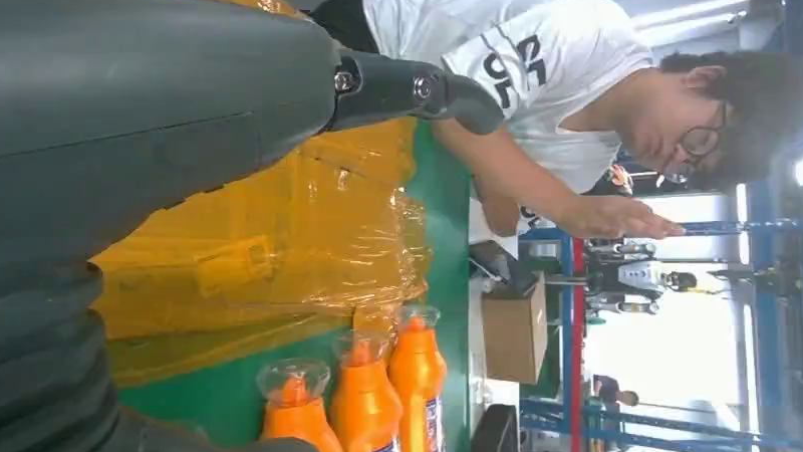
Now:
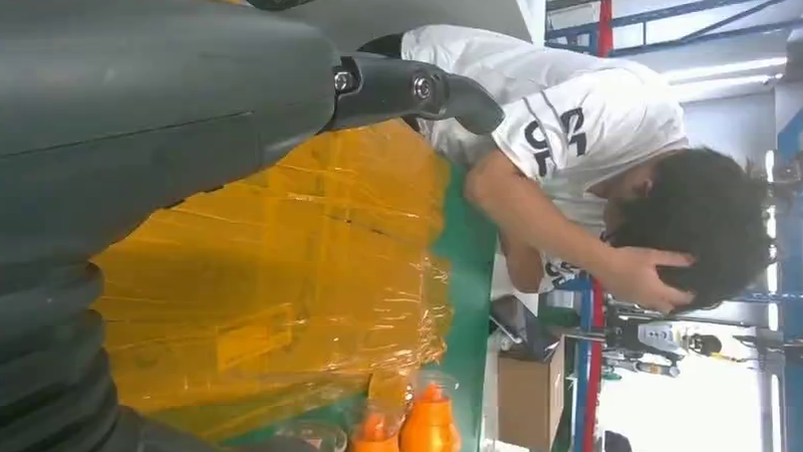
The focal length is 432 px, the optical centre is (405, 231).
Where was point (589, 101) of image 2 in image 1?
[544, 28]
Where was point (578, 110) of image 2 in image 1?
[534, 38]
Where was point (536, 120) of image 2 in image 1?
[493, 52]
